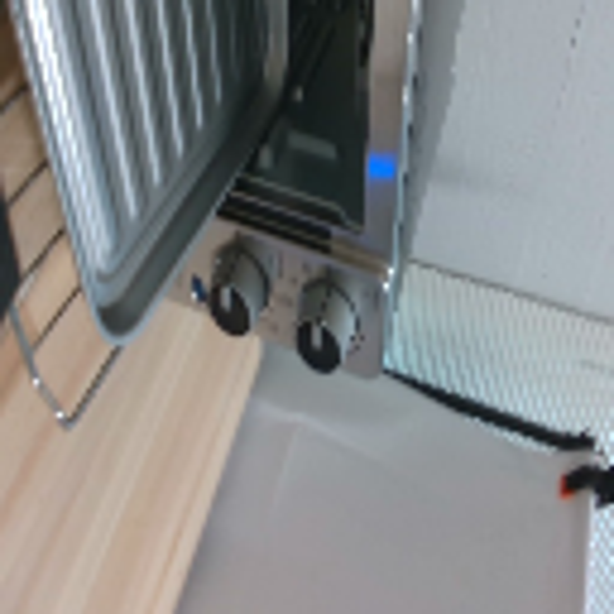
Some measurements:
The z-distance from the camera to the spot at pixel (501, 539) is 84.6 cm.
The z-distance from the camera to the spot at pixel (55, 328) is 39.9 cm.
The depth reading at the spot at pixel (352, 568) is 79.6 cm.
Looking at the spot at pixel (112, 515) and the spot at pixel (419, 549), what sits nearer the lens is the spot at pixel (112, 515).
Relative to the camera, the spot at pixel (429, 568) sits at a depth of 80.9 cm.
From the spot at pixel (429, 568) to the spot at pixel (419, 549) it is 2.3 cm.
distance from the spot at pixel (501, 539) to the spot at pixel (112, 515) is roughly 56.0 cm
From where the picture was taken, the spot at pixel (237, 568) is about 77.9 cm away.
